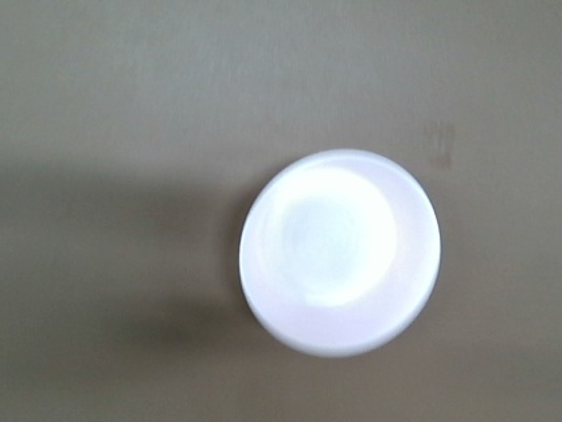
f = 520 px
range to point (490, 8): 12.9 inches
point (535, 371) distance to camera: 14.6 inches
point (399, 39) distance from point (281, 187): 4.6 inches
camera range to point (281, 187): 12.3 inches
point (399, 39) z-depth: 12.7 inches
